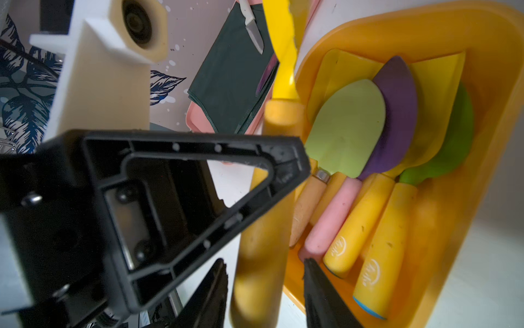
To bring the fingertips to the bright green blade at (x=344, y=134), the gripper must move eighty-eight millimetres right, twenty-five millimetres up and one hundred twenty-eight millimetres forward.
